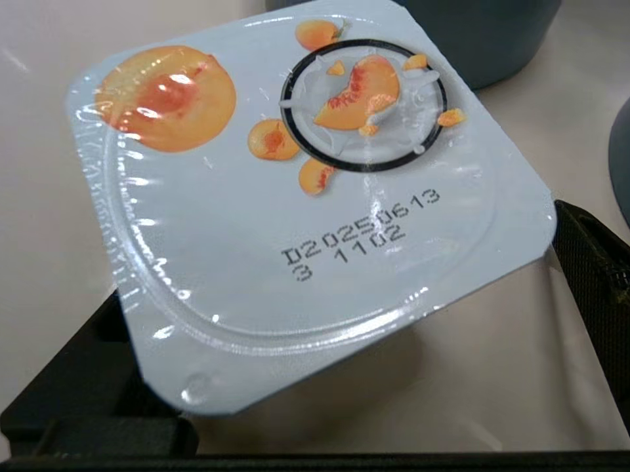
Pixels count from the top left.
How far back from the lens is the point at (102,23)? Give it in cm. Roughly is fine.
Roughly 17 cm.
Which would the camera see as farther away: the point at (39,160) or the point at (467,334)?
The point at (39,160) is farther.
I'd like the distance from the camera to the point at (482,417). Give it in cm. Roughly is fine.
The depth is 11 cm.
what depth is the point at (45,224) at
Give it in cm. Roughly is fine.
The camera is 14 cm from the point at (45,224).
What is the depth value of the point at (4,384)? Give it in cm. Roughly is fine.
Close to 12 cm.
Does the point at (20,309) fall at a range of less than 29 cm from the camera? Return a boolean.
true
